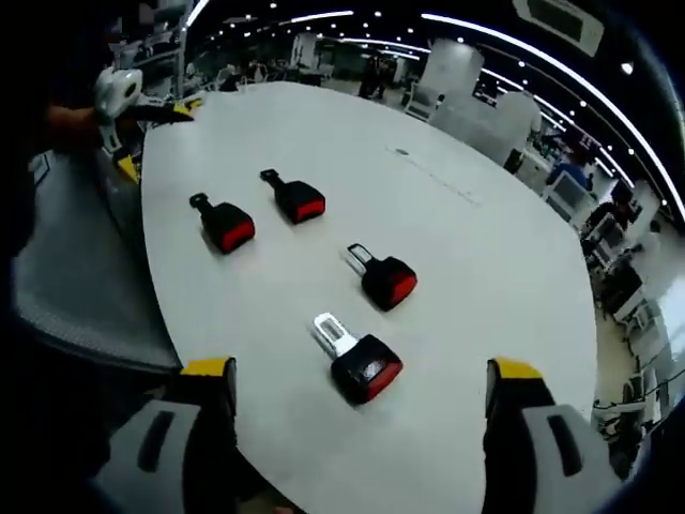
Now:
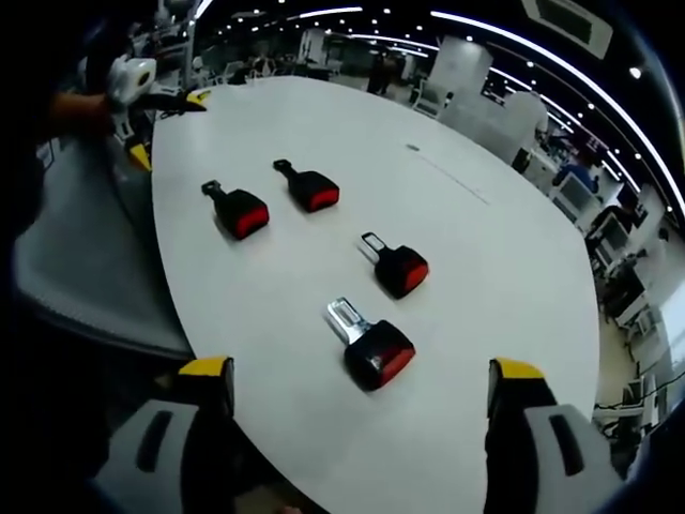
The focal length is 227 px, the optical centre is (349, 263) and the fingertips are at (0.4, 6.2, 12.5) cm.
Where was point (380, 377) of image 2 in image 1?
[367, 391]
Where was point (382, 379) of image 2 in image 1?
[370, 393]
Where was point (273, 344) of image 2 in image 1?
[261, 357]
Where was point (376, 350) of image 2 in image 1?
[363, 364]
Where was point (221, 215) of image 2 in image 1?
[207, 229]
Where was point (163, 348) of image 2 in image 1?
[152, 362]
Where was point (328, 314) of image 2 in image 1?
[314, 328]
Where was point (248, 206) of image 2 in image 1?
[234, 219]
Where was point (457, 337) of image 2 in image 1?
[446, 348]
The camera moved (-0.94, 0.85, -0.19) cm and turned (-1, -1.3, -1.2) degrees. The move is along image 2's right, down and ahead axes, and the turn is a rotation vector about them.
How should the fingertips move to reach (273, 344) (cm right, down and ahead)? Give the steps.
Match in image 1: (261, 357)
Lens distortion: too large to triangulate
Estimated depth ≈ 18.3 cm
Right of the camera ≈ -6.7 cm
Down from the camera ≈ 7.1 cm
From the fingertips = (right, down, depth) - fingertips = (-6.7, 7.1, 18.3) - (0.4, 6.2, 12.5) = (-7.1, 0.9, 5.8) cm
If I closed now, would that point be between the fingertips? no
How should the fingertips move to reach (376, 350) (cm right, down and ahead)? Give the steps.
Match in image 1: (363, 364)
Lens distortion: too large to triangulate
Estimated depth ≈ 17.4 cm
Right of the camera ≈ 2.2 cm
Down from the camera ≈ 7.1 cm
From the fingertips = (right, down, depth) - fingertips = (2.2, 7.1, 17.4) - (0.4, 6.2, 12.5) = (1.8, 0.9, 4.9) cm
If I closed now, would that point be between the fingertips? no
